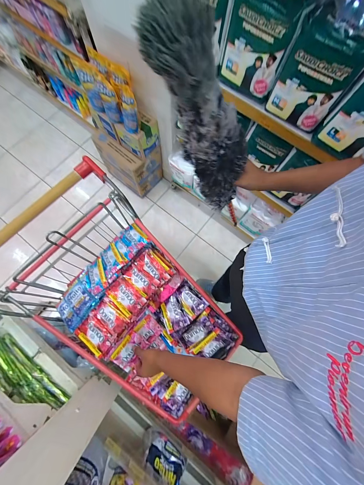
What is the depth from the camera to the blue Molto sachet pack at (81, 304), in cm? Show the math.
Edge pixels: (100, 297), (71, 332)
Actual size across the line of sight ~ 14.1 cm
Apparent size = sqrt((100 - 71)**2 + (332 - 297)**2) = 45 px
Focal length ~ 200 px
Distance = focal length * actual size / apparent size = 200 * 14.1 / 45 = 62.7 cm
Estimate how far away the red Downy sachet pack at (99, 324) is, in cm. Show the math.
Edge pixels: (120, 311), (86, 346)
Actual size across the line of sight ~ 14.4 cm
Apparent size = sqrt((120 - 86)**2 + (346 - 311)**2) = 49 px
Distance = focal length * actual size / apparent size = 200 * 14.4 / 49 = 58.8 cm
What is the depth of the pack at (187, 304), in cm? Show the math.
Edge pixels: (200, 294), (165, 330)
Actual size across the line of sight ~ 15.6 cm
Apparent size = sqrt((200 - 165)**2 + (330 - 294)**2) = 50 px
Distance = focal length * actual size / apparent size = 200 * 15.6 / 50 = 62.4 cm
